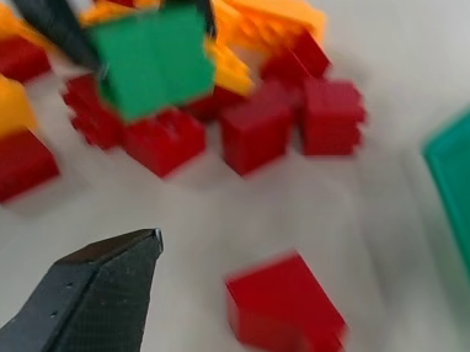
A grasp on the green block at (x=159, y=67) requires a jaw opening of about 0.04 m.
